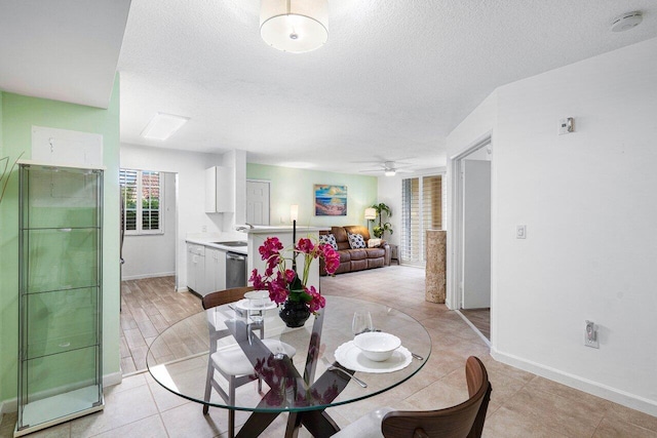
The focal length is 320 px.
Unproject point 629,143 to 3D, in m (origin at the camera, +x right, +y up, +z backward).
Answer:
(2.06, 0.52, -2.16)

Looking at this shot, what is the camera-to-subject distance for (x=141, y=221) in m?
6.43

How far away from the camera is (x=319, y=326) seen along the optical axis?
1854 mm

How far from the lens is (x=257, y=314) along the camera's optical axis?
197 centimetres

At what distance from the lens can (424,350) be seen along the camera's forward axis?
154 cm

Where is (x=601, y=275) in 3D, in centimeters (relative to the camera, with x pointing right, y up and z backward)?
(197, -41, -228)

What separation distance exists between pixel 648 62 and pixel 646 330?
1779 mm

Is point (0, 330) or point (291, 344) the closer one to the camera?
point (291, 344)

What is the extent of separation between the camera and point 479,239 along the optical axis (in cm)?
428

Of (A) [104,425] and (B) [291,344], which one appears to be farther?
(A) [104,425]

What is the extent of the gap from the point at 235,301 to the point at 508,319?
2343 millimetres

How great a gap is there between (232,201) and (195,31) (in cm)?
359

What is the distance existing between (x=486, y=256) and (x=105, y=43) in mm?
4473

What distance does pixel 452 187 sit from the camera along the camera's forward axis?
4.25 metres

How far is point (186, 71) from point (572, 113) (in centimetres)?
299

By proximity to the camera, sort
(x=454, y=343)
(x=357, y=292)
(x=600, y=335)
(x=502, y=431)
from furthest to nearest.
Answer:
(x=357, y=292), (x=454, y=343), (x=600, y=335), (x=502, y=431)

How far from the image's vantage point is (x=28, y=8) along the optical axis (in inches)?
49.4

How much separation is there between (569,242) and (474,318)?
6.08 feet

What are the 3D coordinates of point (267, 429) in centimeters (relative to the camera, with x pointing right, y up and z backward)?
(-37, -127, -191)

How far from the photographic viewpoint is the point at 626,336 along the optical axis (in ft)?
7.12

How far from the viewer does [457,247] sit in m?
4.21

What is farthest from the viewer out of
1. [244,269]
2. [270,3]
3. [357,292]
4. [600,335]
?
[357,292]
